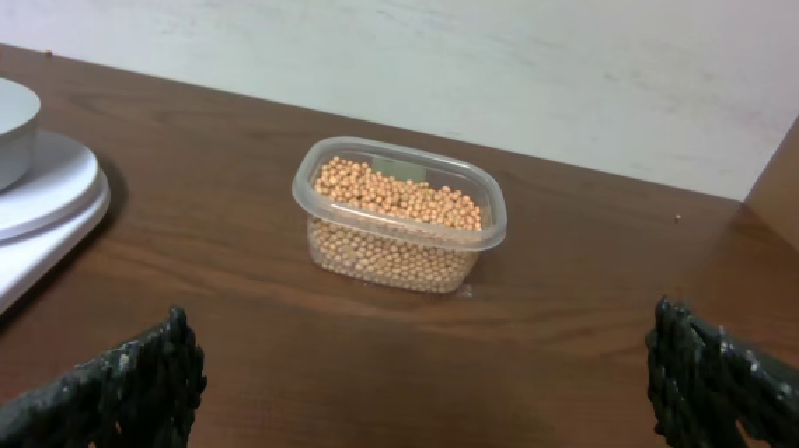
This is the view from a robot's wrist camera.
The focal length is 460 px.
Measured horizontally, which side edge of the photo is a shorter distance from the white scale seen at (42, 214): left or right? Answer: left
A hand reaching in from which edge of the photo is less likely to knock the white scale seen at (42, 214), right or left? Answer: right
